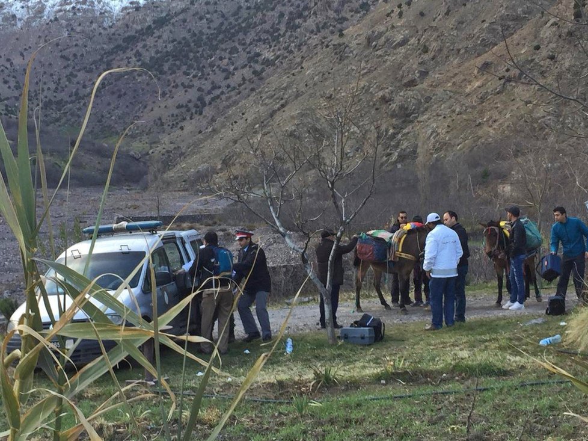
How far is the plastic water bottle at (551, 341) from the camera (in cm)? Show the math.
Edge pixels: (538, 344), (561, 337)
Actual size ≈ 28.6 cm
Size in the image = √((561 − 538)² + (344 − 337)²) = 24 px
Focal length ≈ 730 px
Depth = focal length × actual size ÷ size in the image = 730 × 28.6 ÷ 24 = 869.9 cm
